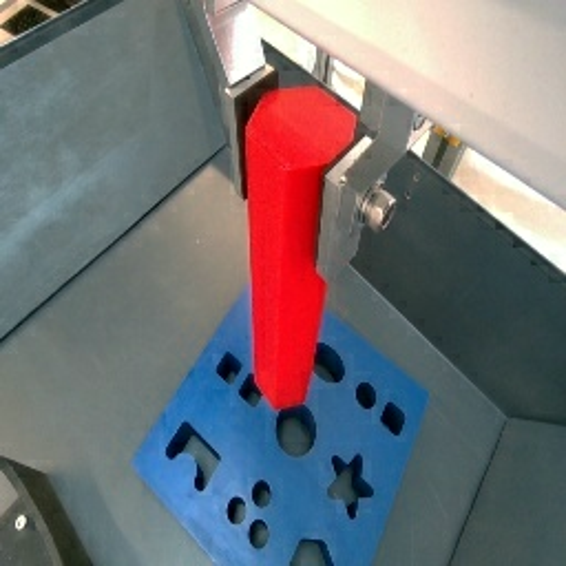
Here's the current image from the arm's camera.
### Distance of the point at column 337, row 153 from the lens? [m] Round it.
0.12 meters.

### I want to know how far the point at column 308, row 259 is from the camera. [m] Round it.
0.15 meters.

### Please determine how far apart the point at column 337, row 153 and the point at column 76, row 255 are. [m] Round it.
0.47 meters.

